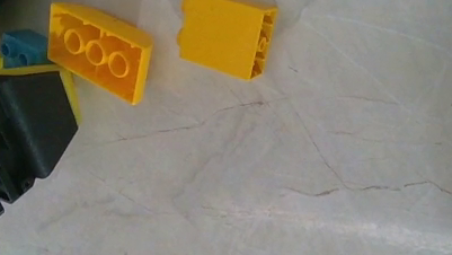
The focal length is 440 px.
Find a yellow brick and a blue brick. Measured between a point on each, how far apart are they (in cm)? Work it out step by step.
Yellow brick: pixel (224, 36), depth ≈ 19.6 cm
Blue brick: pixel (24, 47), depth ≈ 26.2 cm
Gap across the image ≈ 11.7 cm
Depth gap = 26.2 - 19.6 = 6.6 cm
Total distance = √(gap across the image² + depth gap²) = √(11.7² + 6.6²) = 13.4 cm
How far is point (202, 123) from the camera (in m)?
0.238
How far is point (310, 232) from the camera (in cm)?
22.8
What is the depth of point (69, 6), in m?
0.235
